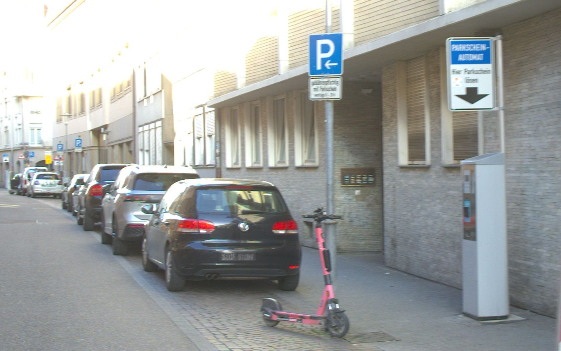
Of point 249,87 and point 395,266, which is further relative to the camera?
point 249,87

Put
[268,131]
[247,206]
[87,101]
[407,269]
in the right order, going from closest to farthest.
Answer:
1. [247,206]
2. [407,269]
3. [268,131]
4. [87,101]

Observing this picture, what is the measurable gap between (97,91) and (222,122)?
36587 millimetres

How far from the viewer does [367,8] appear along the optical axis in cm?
1447

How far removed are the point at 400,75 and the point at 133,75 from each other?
106ft

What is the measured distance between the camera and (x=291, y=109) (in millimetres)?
21571

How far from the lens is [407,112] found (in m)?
14.6

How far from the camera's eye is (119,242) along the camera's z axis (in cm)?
2073

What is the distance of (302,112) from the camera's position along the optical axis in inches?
786

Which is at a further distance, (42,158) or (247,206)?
(42,158)

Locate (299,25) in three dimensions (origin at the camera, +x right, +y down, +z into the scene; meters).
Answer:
(0.38, -2.61, 18.06)

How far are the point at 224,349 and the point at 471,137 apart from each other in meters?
4.94

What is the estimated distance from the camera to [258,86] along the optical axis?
68.7 feet

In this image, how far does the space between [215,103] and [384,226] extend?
10787mm

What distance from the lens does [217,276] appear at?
41.4 ft

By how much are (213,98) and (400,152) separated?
13197 millimetres

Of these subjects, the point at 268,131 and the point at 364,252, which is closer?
the point at 364,252

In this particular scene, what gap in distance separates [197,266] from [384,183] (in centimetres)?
625

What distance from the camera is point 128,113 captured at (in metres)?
48.7

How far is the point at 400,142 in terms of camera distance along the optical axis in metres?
15.0

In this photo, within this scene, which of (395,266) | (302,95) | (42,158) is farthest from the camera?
(42,158)

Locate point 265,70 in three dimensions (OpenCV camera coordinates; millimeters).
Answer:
(-283, -2123, 21046)

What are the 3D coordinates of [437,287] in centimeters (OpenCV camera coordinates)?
(210, 151, 1323)
